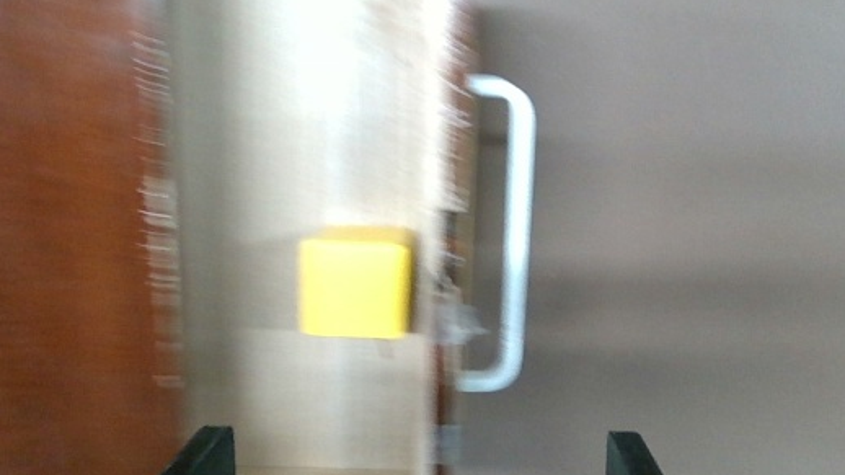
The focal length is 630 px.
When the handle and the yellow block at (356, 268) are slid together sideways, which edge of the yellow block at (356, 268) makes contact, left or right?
right
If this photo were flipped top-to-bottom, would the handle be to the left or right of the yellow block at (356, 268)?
right
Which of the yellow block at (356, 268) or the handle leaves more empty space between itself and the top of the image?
the yellow block
